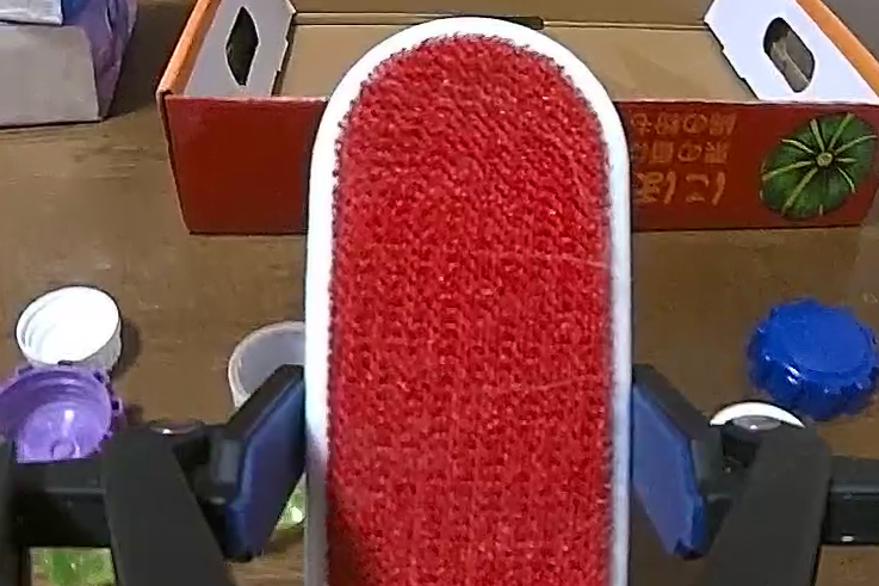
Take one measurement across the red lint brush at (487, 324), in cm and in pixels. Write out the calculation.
Actual size ≈ 5.0 cm
Endpoints: (305, 324), (631, 324)
Size in pixels = 631 − 305 = 326 px
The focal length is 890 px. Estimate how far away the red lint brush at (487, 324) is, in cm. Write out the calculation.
Distance = focal length × actual size / size in pixels = 890 × 5.0 / 326 = 13.7 cm
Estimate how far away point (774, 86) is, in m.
0.490
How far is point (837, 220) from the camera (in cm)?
40.6
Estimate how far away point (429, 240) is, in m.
0.135
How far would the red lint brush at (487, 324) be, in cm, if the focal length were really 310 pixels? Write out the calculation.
Distance = focal length × actual size / size in pixels = 310 × 5.0 / 326 = 4.8 cm
